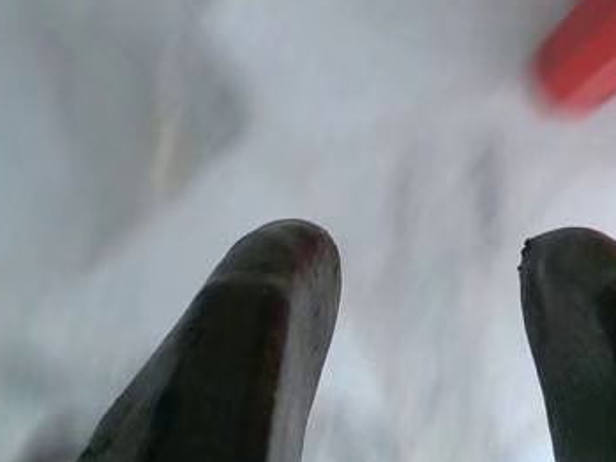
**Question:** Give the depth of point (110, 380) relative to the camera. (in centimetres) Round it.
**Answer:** 66 cm

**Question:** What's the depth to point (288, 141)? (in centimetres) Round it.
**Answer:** 68 cm

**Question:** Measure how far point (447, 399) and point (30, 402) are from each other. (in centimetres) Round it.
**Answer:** 37 cm

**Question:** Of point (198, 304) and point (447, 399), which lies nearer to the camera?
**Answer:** point (198, 304)

